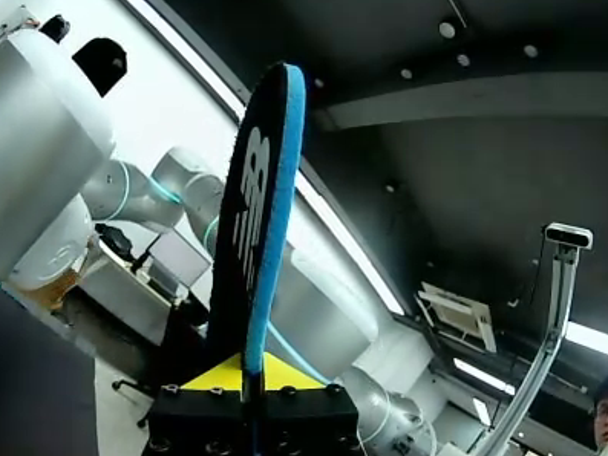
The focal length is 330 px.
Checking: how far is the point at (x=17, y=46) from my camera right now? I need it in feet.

approx. 0.3 feet

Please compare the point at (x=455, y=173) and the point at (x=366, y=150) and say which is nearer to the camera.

the point at (x=455, y=173)

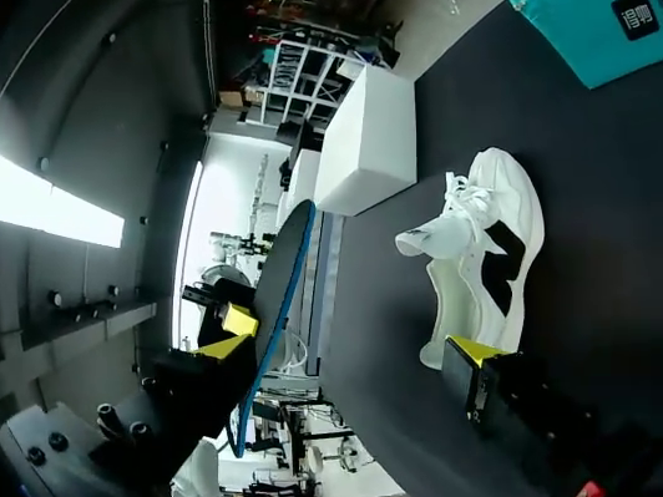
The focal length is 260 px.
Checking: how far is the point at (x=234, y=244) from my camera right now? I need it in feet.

approx. 5.5 feet

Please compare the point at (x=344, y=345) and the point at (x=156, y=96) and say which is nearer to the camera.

the point at (x=344, y=345)

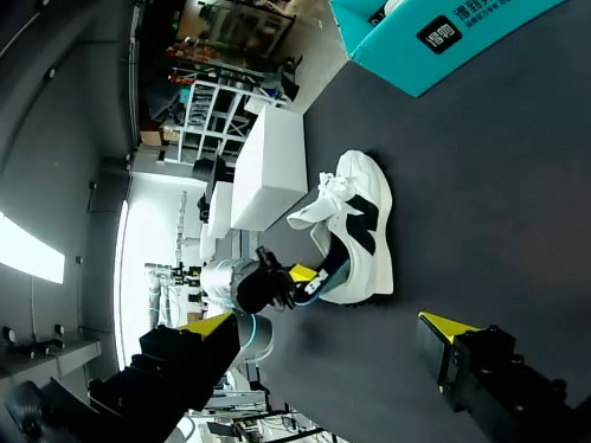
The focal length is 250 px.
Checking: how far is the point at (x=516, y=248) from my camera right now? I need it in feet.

approx. 0.7 feet

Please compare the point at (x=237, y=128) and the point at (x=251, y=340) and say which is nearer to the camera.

the point at (x=251, y=340)

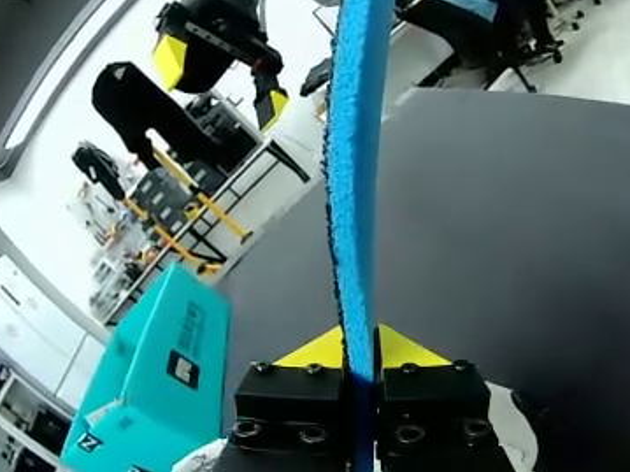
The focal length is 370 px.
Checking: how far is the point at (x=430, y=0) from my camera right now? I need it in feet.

approx. 5.1 feet

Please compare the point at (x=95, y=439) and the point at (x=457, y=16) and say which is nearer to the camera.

the point at (x=95, y=439)

